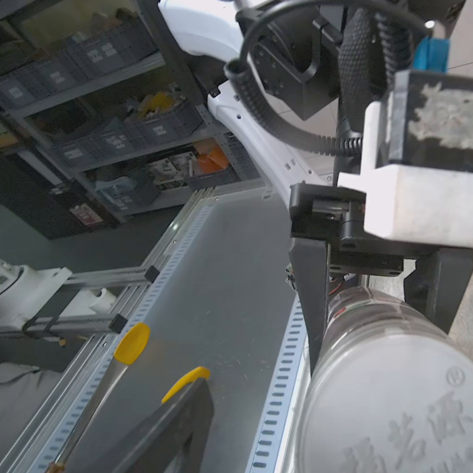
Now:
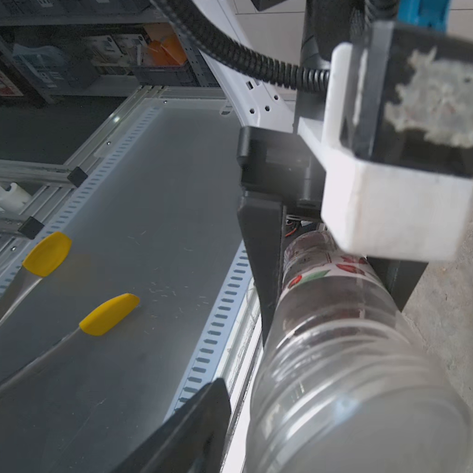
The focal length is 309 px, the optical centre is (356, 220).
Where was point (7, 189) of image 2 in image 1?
[98, 295]
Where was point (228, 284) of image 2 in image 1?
[285, 345]
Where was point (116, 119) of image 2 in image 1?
[179, 221]
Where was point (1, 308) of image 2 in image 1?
[97, 397]
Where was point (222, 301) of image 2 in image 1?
[282, 363]
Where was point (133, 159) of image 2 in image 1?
[195, 251]
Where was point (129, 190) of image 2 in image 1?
[194, 278]
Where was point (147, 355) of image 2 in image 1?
[221, 425]
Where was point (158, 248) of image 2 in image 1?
[222, 324]
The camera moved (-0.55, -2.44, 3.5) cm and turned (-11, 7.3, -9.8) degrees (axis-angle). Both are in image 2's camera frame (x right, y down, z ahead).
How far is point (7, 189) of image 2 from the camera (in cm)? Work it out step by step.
Same point in image 1: (98, 295)
Lens distortion: small, but non-square pixels can throw off triangulation
Depth by eye ≈ 61.1 cm
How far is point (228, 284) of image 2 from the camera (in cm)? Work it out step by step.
Same point in image 1: (285, 345)
Lens distortion: small, but non-square pixels can throw off triangulation
Depth by eye ≈ 45.7 cm
